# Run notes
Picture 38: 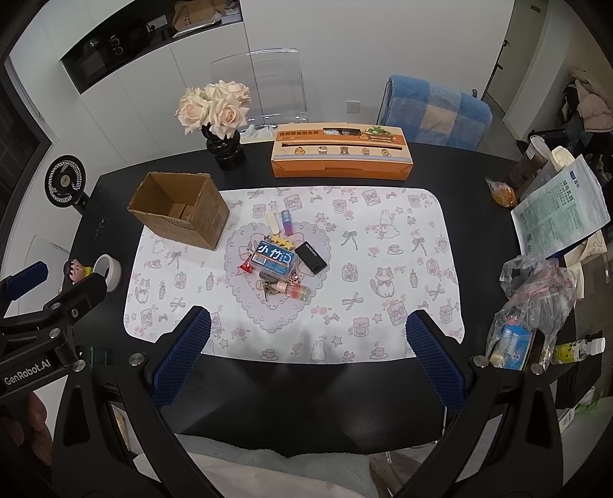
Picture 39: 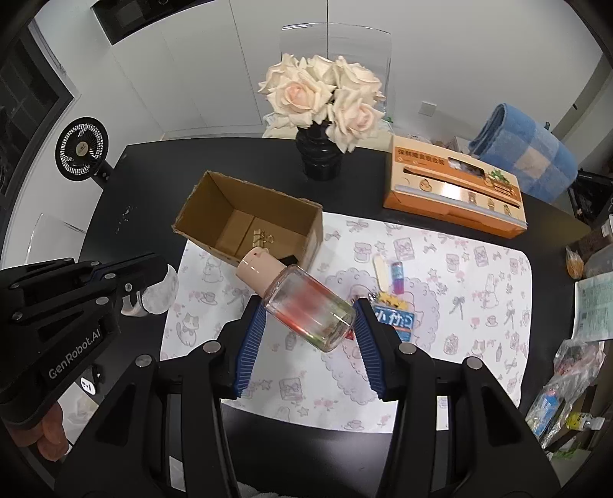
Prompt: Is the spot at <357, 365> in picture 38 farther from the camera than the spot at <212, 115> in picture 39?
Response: no

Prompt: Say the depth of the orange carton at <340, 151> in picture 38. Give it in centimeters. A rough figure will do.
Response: 52 cm

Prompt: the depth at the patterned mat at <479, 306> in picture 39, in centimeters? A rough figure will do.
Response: 37 cm

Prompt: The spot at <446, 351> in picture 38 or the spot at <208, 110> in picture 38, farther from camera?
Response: the spot at <208, 110> in picture 38

